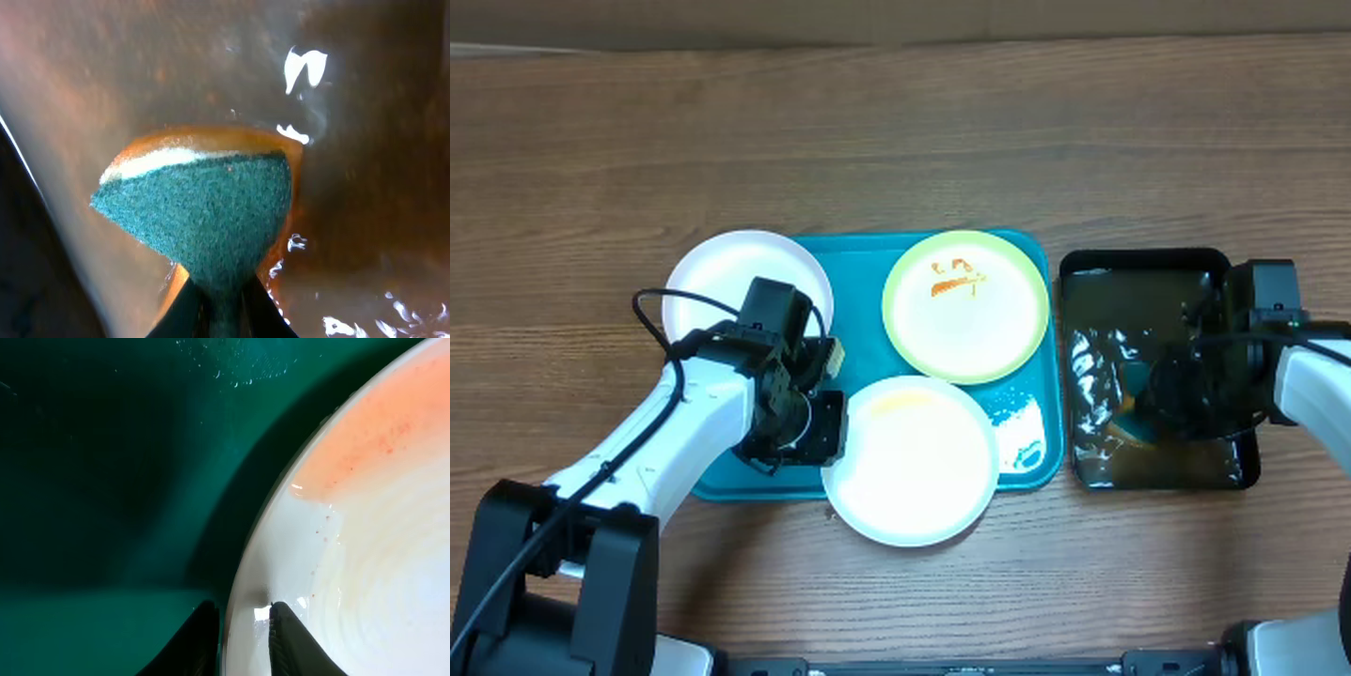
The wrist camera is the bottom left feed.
Needed: the hand-frame displacement taking the fingertips to the teal tray @ (223, 372). Measure in cm. Round it. Spell it out. zero centimetres to the left, seven centimetres up and two centimetres forward
